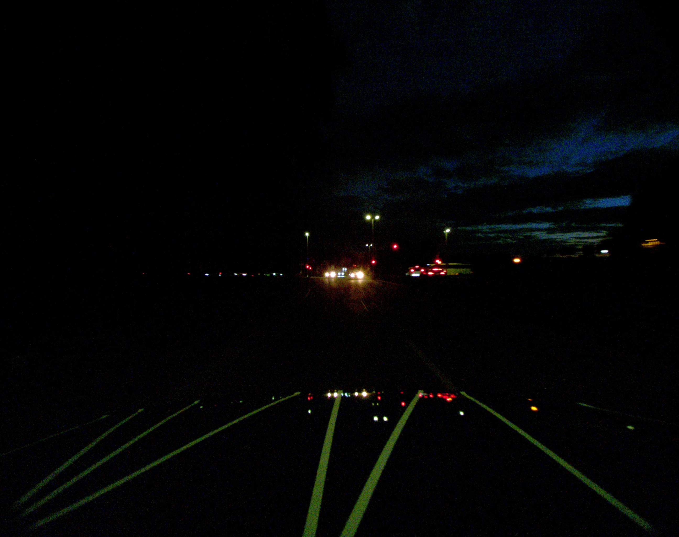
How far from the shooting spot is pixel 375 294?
13.9 metres

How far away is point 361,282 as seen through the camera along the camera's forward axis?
24.3 m

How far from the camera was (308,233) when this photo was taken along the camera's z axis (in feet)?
203

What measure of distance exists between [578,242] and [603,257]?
3786 centimetres

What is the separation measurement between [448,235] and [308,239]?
35.1 m

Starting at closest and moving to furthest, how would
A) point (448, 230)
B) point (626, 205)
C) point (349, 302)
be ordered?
1. point (349, 302)
2. point (626, 205)
3. point (448, 230)

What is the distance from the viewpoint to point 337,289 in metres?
18.9

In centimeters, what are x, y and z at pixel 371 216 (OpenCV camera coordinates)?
(560, -1004, 4387)

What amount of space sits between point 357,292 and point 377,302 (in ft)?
14.3

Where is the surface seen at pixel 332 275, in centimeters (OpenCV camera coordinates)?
(-156, 85, 4498)

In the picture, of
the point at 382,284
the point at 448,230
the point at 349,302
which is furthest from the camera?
the point at 448,230

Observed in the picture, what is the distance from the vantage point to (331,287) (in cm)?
2118

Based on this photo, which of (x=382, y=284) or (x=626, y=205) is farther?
(x=626, y=205)

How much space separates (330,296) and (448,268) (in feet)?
188

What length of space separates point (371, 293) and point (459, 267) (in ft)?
188

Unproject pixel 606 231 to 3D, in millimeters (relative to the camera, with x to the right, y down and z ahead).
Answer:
(36832, -5501, 33060)

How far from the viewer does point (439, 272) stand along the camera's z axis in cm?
2744

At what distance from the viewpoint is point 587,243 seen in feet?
210

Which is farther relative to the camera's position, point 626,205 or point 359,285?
point 626,205

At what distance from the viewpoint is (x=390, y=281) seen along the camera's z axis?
2322 centimetres

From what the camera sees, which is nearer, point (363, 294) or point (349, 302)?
point (349, 302)

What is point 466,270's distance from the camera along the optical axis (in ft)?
209

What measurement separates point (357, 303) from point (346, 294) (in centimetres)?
418
